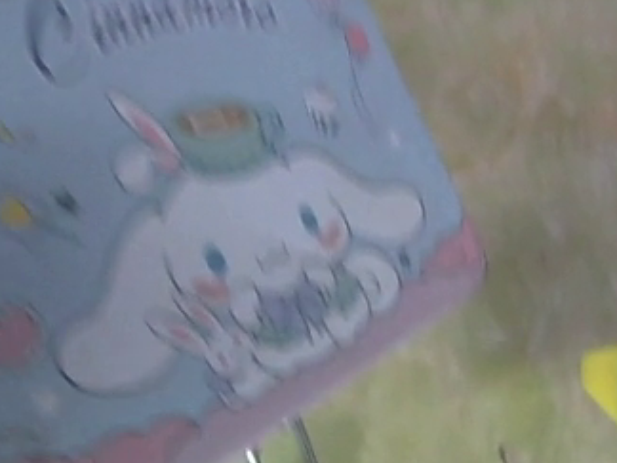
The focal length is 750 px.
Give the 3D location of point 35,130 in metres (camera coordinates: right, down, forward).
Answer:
(-0.064, -0.024, 0.181)

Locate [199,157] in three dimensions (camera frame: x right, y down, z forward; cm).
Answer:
(-2.9, -2.0, 20.5)

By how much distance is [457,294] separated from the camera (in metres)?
0.248

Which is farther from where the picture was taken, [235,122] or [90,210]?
[235,122]

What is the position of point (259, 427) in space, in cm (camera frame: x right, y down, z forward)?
(-1.2, 5.0, 19.2)

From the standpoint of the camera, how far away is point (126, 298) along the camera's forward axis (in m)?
0.182

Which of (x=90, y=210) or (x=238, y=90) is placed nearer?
(x=90, y=210)

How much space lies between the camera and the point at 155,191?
0.638 ft

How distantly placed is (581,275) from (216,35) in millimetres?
283

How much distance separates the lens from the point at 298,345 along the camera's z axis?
206 millimetres

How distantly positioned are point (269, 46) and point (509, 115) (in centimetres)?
23.3

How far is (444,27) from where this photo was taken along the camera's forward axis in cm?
41.5

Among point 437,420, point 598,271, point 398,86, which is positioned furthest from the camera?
point 598,271

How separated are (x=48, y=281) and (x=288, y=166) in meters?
0.079

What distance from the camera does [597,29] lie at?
523 mm

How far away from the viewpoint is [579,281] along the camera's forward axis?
1.365ft

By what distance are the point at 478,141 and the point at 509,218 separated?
0.044 m

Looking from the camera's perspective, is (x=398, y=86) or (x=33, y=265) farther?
(x=398, y=86)

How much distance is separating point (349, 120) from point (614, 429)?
0.257 metres

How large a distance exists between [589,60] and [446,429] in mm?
300

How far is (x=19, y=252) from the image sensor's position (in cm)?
17.0

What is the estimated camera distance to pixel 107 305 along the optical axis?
178 millimetres

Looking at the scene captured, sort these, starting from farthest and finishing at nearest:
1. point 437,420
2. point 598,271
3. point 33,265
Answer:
point 598,271
point 437,420
point 33,265
